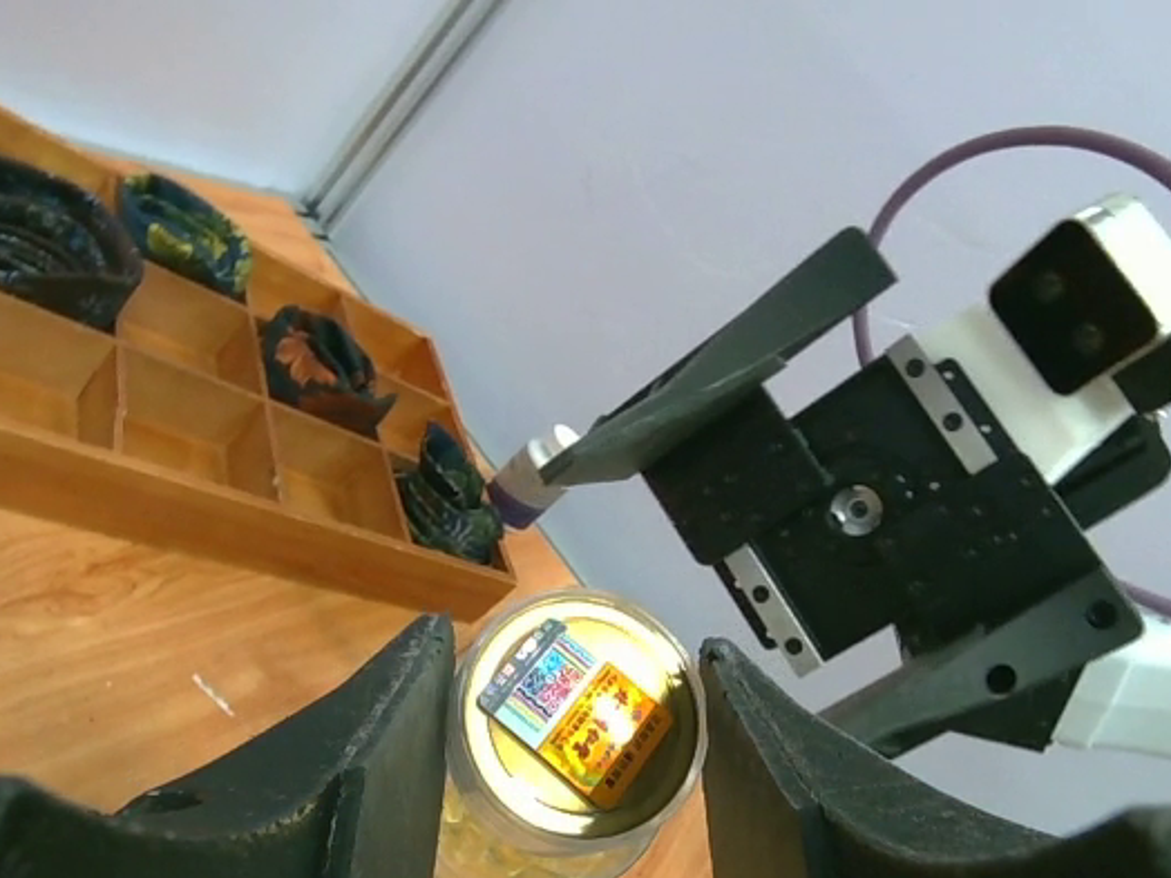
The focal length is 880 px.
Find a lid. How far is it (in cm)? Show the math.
Location: (626, 680)
Edge pixels: (578, 590), (578, 836)
Apparent span = 836 - 590 = 246 px
Physical span ~ 3.6 cm
Distance = focal length * physical span / apparent span = 880 * 3.6 / 246 = 12.9 cm
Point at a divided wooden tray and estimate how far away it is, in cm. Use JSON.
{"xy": [146, 434], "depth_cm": 48.0}
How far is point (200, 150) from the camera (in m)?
0.74
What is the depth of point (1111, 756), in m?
0.70
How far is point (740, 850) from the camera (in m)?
0.11
